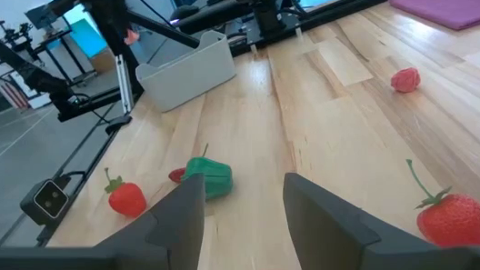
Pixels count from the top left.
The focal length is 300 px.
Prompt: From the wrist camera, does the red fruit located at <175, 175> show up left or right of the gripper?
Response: left

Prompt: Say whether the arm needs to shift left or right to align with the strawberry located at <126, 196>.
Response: left

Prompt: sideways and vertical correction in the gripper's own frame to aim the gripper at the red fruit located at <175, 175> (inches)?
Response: left by 2.8 and down by 5.1

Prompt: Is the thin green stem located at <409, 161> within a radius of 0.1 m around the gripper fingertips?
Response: No

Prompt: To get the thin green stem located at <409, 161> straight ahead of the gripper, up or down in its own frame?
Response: down

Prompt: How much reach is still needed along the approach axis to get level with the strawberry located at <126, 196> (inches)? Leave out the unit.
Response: 8.2

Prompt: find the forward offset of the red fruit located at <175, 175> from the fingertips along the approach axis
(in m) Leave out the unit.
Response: 0.239

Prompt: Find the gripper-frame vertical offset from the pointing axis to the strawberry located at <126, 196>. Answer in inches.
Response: down by 5.6

